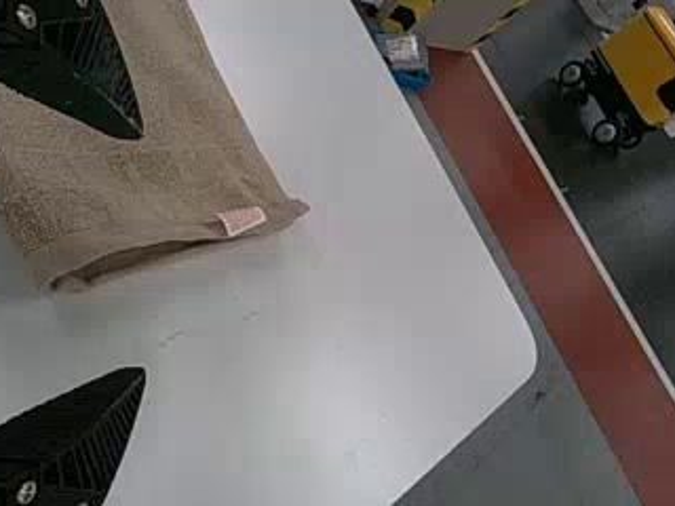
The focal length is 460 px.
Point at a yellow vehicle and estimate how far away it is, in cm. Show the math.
Location: (646, 79)
Edges: (610, 36), (660, 124)
Size in pixels = √((660 - 610)² + (124 - 36)²) = 101 px
Real size ≈ 73.2 cm
Depth = focal length · real size / size in pixels = 460 · 73.2 / 101 = 333.4 cm
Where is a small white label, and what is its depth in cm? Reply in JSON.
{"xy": [245, 218], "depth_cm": 27.5}
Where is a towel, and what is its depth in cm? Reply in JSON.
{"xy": [108, 203], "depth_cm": 24.3}
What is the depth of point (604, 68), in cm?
345.3
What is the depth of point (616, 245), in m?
2.910
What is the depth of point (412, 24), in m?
2.210
